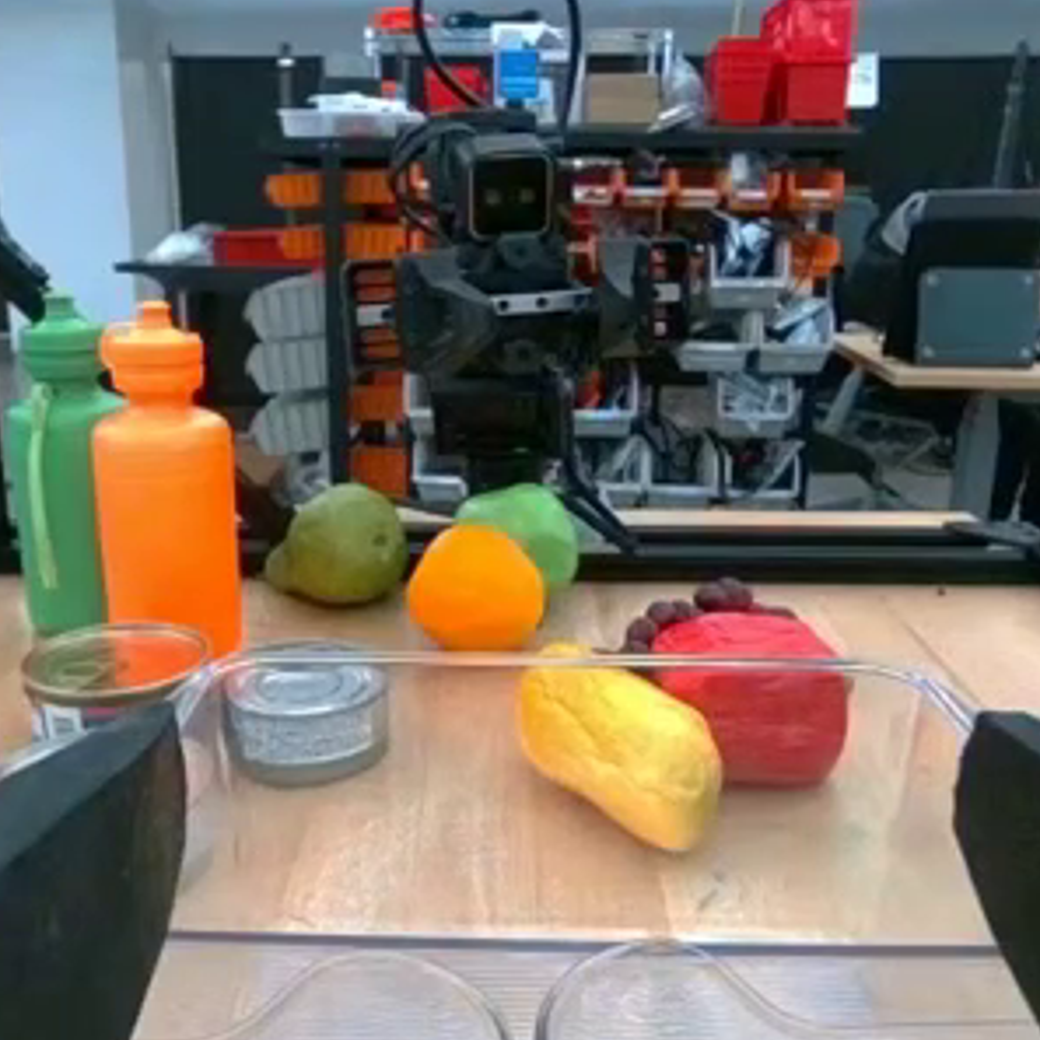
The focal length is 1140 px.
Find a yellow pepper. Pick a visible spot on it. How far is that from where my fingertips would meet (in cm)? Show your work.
Where the fingertips would meet: pixel (567, 755), depth ≈ 10.9 cm
Yellow pepper: pixel (618, 744), depth ≈ 45.1 cm
Ahead = object depth - fingertip depth = 45.1 - 10.9 = 34.2 cm
Right of the fingertips ≈ 5.3 cm
Down from the fingertips ≈ 5.4 cm
Distance = √(ahead² + right² + down²) = √(34.2² + 5.3² + 5.4²) = 35.0 cm
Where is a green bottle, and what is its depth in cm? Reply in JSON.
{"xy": [50, 418], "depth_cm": 62.0}
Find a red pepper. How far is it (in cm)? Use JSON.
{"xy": [775, 712], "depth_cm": 47.5}
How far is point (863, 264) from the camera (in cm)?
239.1
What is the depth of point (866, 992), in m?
0.366
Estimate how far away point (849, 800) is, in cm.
48.5
